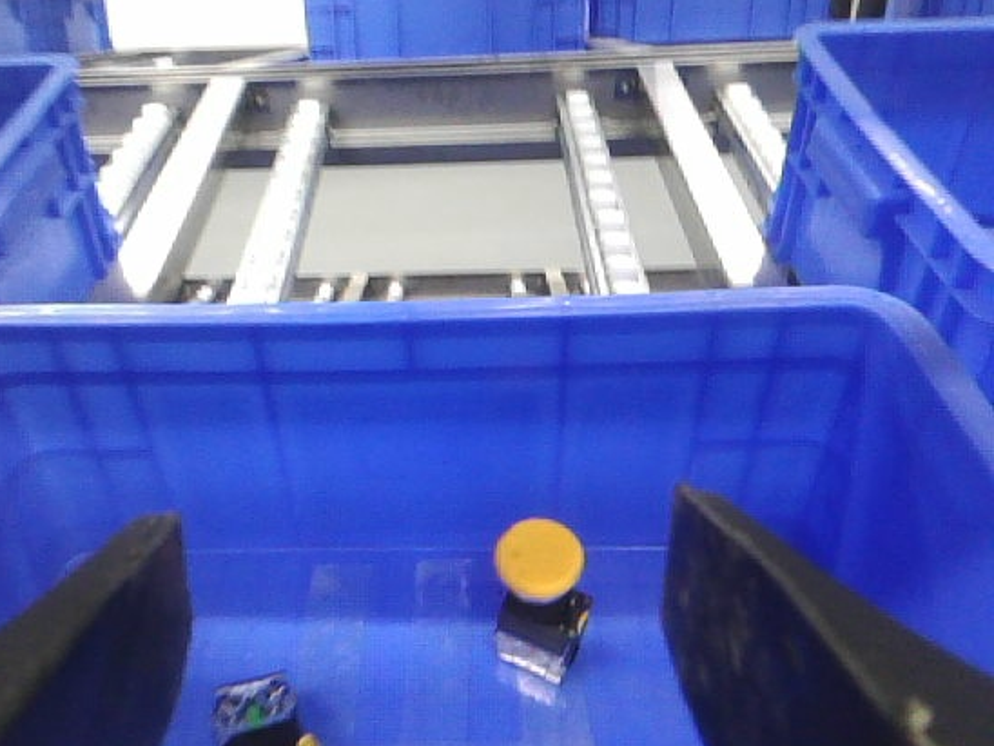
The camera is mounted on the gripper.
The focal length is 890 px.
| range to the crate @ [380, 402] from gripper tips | 30.5 centimetres |
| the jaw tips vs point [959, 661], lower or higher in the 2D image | higher |
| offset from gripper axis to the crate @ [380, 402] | left by 1.8 centimetres / down by 11.1 centimetres |
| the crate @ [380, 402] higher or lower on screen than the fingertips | higher |
